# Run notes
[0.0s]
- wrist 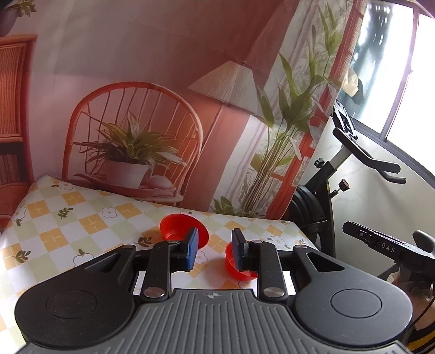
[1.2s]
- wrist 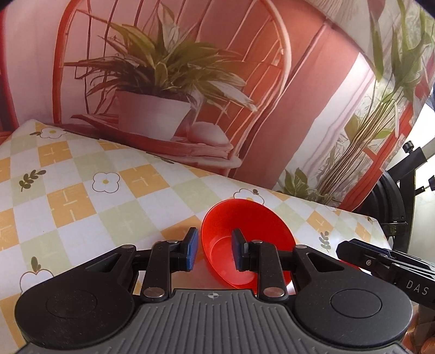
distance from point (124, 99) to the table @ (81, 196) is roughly 8 in
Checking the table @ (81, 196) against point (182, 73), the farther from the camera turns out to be point (182, 73).
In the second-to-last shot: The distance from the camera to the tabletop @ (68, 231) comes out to 14 in.
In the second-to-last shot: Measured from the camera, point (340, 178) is 41 in away.
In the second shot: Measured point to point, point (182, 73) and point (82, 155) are 8 in apart.
